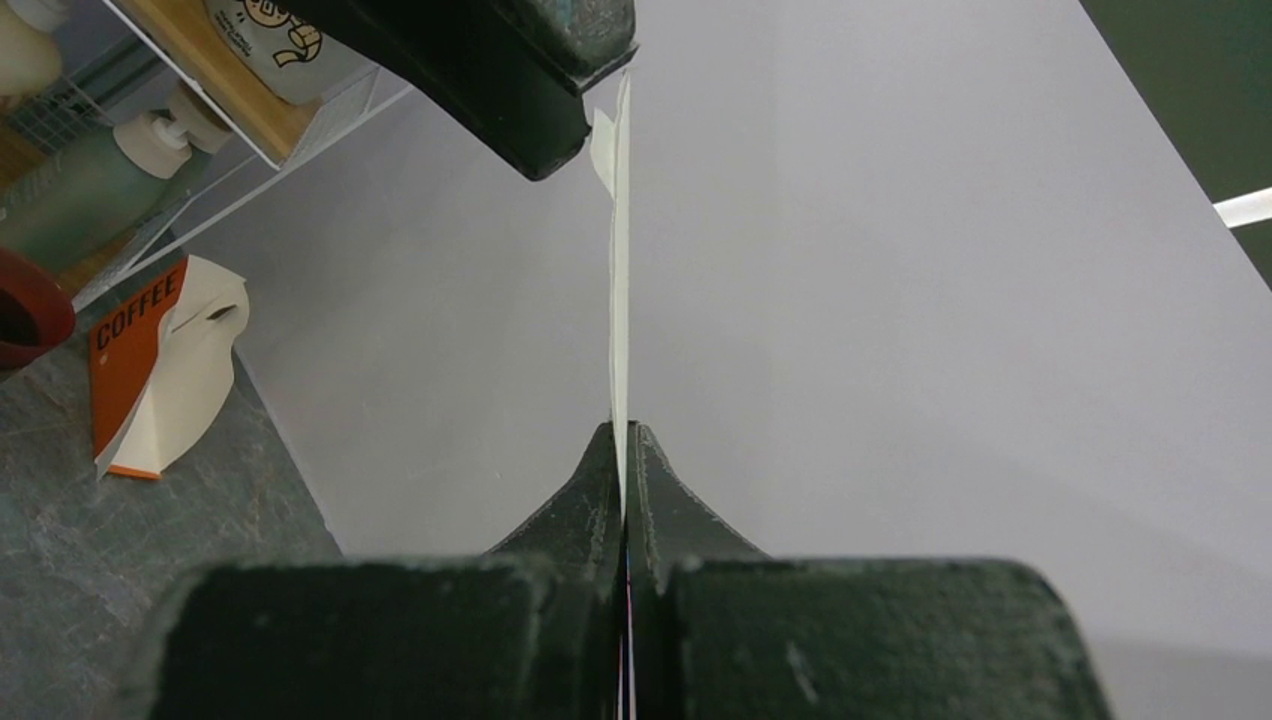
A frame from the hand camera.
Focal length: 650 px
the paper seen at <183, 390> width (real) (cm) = 11.4
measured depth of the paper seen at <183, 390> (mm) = 562
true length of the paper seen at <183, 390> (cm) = 18.0
